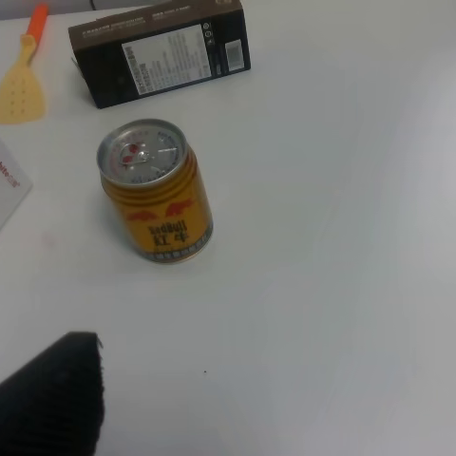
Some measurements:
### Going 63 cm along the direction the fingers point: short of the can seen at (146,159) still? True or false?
false

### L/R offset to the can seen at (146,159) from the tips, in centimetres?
left by 8.3 cm

